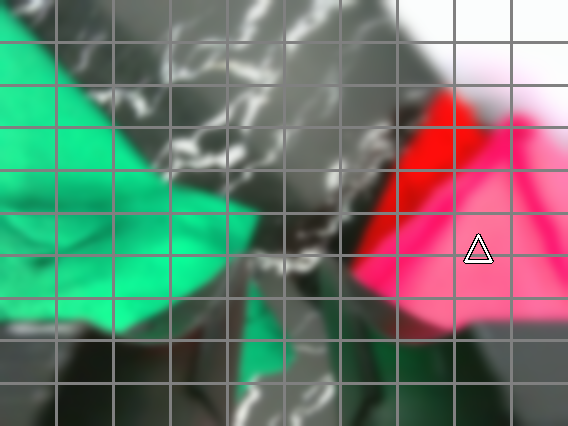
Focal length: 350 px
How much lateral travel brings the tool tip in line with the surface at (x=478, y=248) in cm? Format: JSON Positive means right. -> {"right_cm": 12.3}
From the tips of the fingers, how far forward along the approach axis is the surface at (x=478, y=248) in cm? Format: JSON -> {"answer_cm": 4.3}
